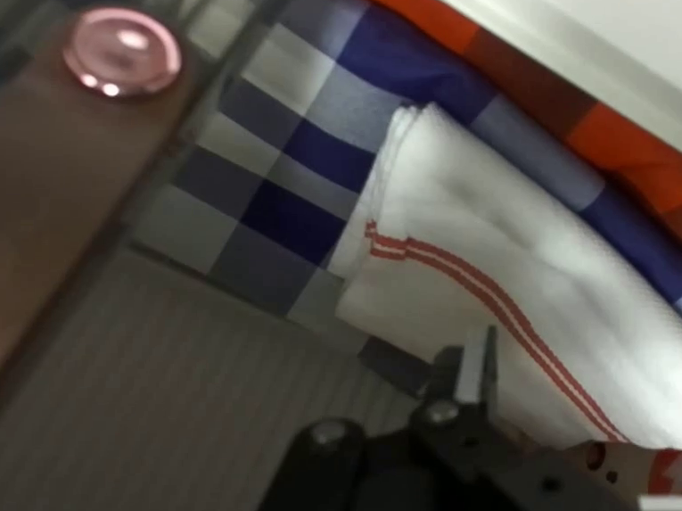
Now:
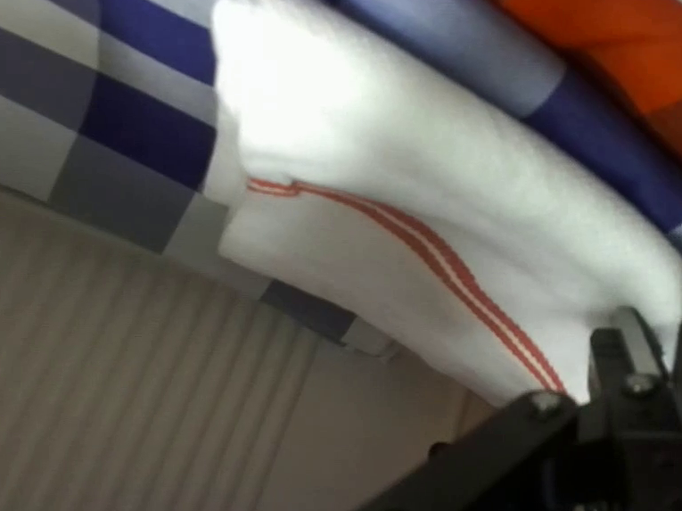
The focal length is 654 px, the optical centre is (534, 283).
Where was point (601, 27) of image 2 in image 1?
[629, 158]
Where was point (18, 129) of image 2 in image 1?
[197, 219]
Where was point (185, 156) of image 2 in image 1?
[316, 241]
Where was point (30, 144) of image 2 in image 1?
[203, 230]
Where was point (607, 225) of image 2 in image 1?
[634, 289]
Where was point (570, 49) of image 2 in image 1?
[609, 171]
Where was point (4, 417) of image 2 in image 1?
[154, 444]
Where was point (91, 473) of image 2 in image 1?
[214, 494]
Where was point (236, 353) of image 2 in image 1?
[331, 401]
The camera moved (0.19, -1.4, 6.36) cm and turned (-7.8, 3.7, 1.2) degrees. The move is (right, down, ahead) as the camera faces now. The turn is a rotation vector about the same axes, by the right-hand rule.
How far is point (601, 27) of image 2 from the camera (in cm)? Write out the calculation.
In image 1: (629, 158)
Lens distortion: small
Without the rotation = (629, 158) rotated by (7.8, -3.7, -1.2) degrees = (585, 62)
Shift in y = 62 - 27 = 35 px
Pixels from centre = 62 - 283 = -221 px
Depth = (focal length × move down - pixels from centre × move ahead) / shift = (654 × (-1.4) - (-221) × 6.36) / 35 = (-915.6 - (-1405.56)) / 35 = 489.96 / 35 = 14.0 cm
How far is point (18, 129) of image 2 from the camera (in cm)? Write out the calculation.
In image 1: (197, 219)
Lens distortion: small
Without the rotation = (197, 219) rotated by (7.8, -3.7, -1.2) degrees = (131, 131)
Shift in x = 131 - 18 = 113 px
Pixels from centre = 131 - 534 = -403 px
Depth = (focal length × move right - pixels from centre × move ahead) / shift = (654 × 0.19 - (-403) × 6.36) / 113 = (124.26 - (-2563.08)) / 113 = 2687.34 / 113 = 23.8 cm
